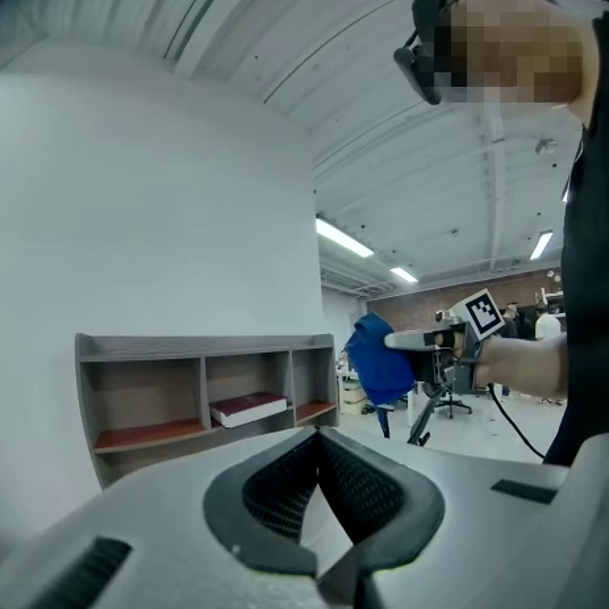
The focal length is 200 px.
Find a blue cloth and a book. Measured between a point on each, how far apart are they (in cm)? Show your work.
Blue cloth: at (386, 374), depth ≈ 29.9 cm
Book: at (240, 411), depth ≈ 51.4 cm
Offset in the image plane ≈ 35.8 cm
Depth offset = 51.4 - 29.9 = 21.5 cm
Total distance = √(offset in the image plane² + depth offset²) = √(35.8² + 21.5²) = 41.8 cm
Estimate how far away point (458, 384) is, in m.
0.264
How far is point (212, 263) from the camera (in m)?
0.652
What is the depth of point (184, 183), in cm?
57.0
